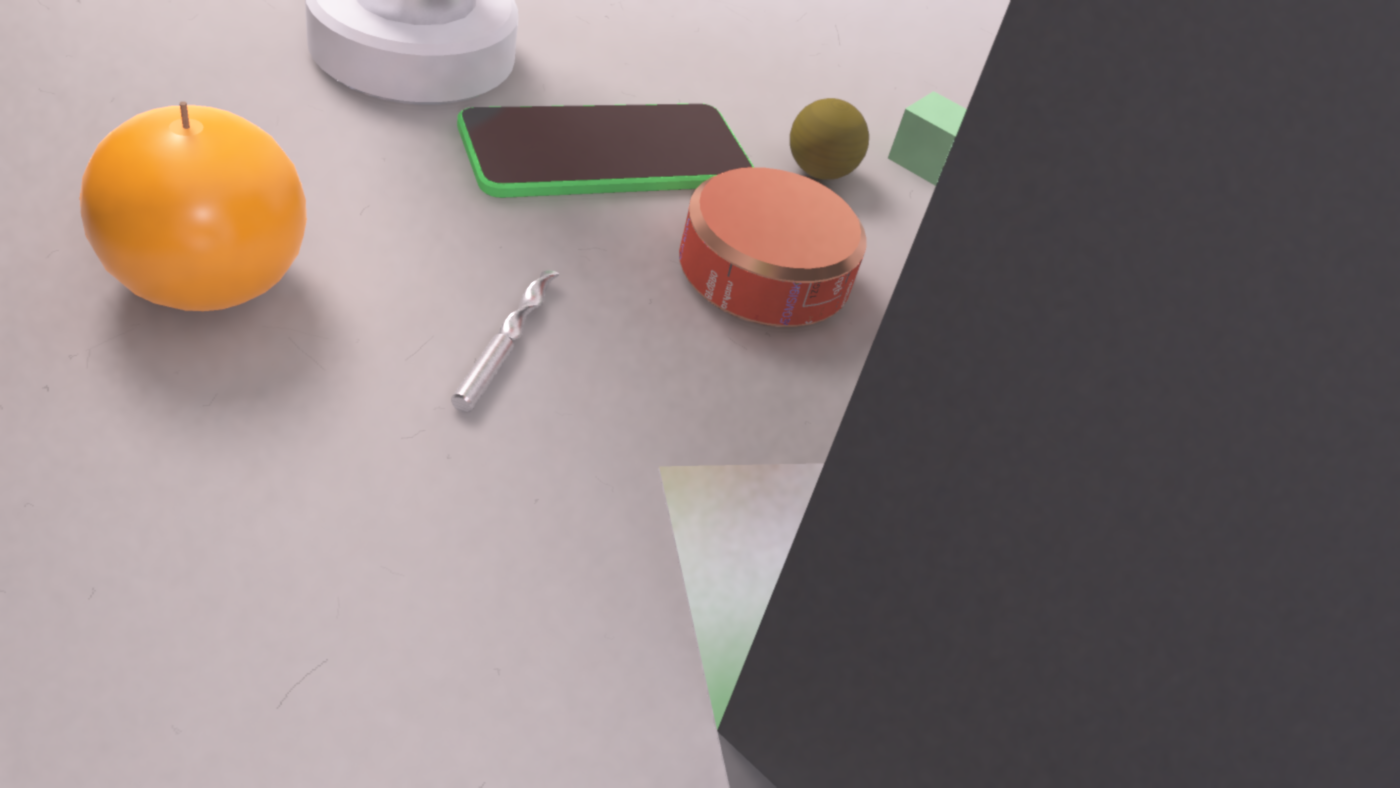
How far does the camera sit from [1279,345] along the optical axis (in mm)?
195

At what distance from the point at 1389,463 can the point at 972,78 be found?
1.977 ft

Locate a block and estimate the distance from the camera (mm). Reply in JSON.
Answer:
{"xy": [926, 136], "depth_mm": 635}

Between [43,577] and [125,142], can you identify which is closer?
[43,577]

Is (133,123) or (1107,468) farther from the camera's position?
(133,123)

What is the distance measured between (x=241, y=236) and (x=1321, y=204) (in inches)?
14.42

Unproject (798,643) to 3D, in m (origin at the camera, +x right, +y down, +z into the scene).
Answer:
(0.028, 0.070, 0.325)

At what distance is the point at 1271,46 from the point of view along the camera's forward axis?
0.176m

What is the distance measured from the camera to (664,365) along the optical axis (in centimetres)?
49.8

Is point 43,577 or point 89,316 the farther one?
point 89,316

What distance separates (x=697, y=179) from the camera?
23.33 inches

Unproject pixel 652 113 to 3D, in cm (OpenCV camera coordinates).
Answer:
(-2.6, -15.3, 62.7)

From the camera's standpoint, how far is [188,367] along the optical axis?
445 mm

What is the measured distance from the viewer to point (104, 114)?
54.7 cm

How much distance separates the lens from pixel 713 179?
0.544 meters

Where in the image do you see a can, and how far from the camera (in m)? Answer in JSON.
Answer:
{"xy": [771, 247], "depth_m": 0.515}

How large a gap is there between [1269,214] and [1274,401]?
1.34 inches

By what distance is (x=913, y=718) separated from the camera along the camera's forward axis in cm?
30.5

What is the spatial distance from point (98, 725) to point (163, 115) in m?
0.225
